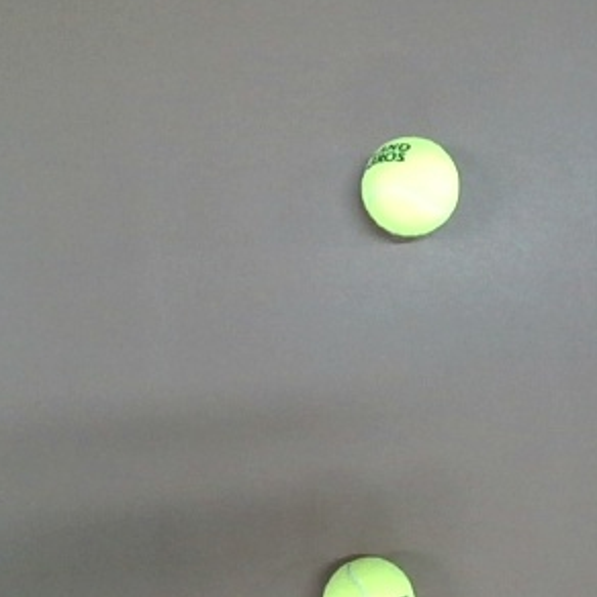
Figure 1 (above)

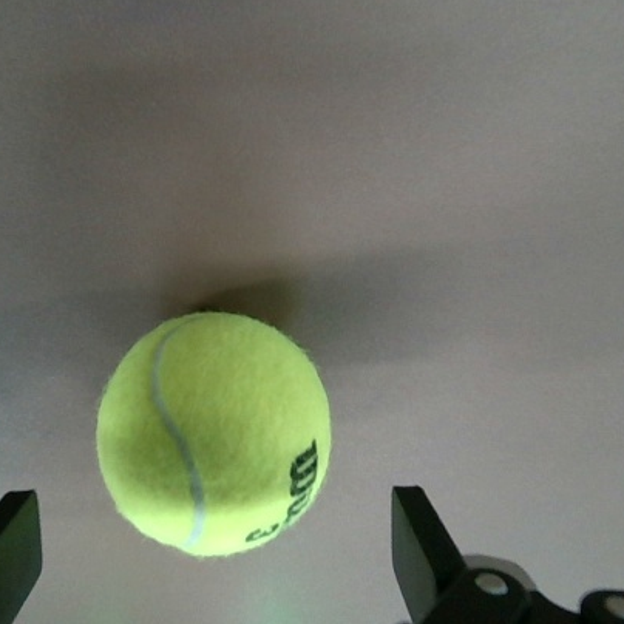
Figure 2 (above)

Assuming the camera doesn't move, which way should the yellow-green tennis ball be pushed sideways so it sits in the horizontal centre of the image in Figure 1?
left
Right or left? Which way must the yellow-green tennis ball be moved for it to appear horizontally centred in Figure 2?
right
